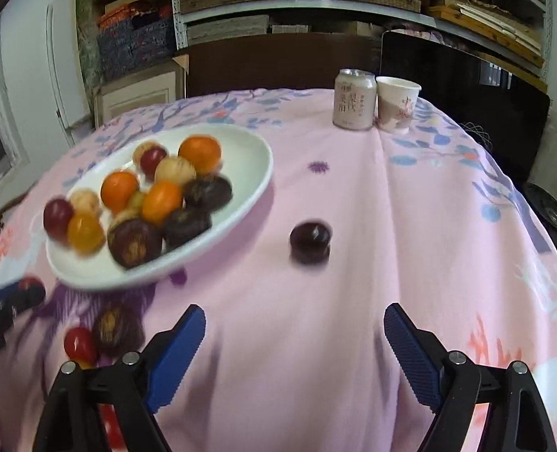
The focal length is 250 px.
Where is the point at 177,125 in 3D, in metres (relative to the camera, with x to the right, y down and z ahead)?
(-0.191, -0.191, 0.415)

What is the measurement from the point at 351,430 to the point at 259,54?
1.186 m

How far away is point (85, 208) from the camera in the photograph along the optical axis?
20.5cm

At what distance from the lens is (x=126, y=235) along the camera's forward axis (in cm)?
14.7

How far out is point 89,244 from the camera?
0.582 ft

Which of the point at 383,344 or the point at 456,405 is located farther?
the point at 383,344

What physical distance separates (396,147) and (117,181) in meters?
0.341

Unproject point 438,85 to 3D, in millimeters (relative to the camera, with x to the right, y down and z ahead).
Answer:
(1592, -1484, 1857)

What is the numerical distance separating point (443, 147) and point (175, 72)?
1.153 meters

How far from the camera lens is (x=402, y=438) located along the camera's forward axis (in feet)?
0.267

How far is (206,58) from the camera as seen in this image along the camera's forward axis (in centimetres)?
92.3

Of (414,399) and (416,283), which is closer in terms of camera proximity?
(414,399)

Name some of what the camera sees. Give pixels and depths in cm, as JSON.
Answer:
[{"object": "can", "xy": [354, 99], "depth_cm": 31.6}]

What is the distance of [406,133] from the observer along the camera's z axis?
1.131 feet

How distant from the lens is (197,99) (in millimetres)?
511

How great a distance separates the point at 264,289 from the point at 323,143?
228mm

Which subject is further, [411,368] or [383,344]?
[383,344]

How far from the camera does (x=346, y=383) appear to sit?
0.110 meters
